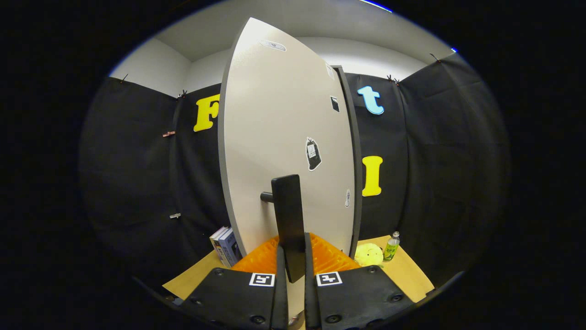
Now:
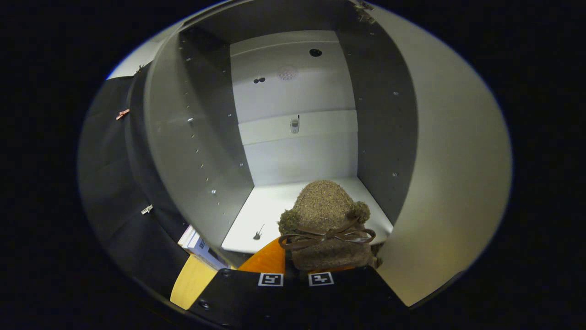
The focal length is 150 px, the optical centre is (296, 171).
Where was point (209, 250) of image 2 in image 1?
[231, 244]
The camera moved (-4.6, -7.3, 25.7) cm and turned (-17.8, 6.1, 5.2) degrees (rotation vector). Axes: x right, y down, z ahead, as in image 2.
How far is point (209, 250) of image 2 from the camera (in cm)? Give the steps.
Same point in image 1: (231, 244)
Lens distortion: too large to triangulate
Depth ≈ 37.2 cm
